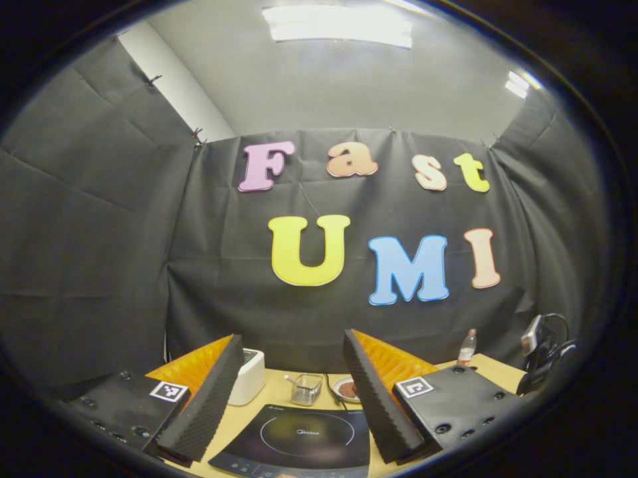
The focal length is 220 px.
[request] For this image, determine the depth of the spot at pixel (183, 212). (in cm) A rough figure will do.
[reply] 93 cm
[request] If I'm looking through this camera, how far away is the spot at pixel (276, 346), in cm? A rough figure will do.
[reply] 78 cm
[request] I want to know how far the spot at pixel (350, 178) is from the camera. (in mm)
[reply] 1007 mm
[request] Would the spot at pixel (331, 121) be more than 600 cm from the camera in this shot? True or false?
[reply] false
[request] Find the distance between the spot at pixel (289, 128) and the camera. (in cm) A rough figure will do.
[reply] 262 cm
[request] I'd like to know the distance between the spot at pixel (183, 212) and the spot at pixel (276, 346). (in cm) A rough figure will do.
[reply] 88 cm
